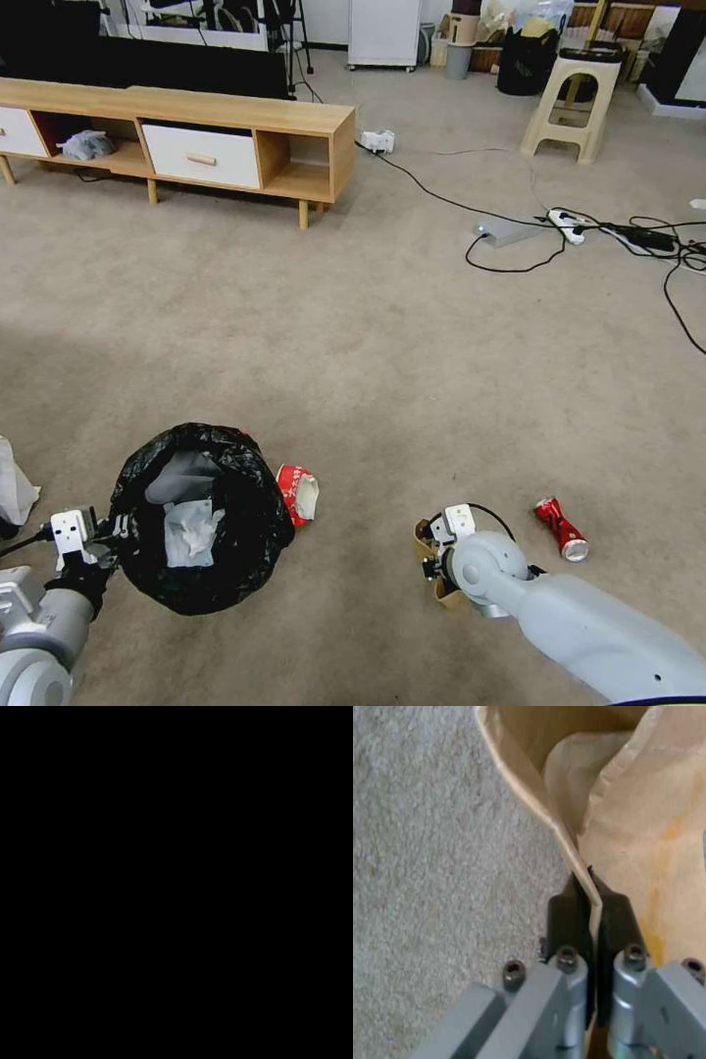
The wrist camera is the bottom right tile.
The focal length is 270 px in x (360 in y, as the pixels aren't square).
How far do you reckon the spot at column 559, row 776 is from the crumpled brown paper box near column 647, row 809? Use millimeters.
48
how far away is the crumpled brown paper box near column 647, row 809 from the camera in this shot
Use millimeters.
133
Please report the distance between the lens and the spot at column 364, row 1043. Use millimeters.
160
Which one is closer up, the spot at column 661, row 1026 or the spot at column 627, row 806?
spot at column 661, row 1026
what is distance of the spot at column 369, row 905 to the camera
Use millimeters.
155
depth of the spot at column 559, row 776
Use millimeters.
143
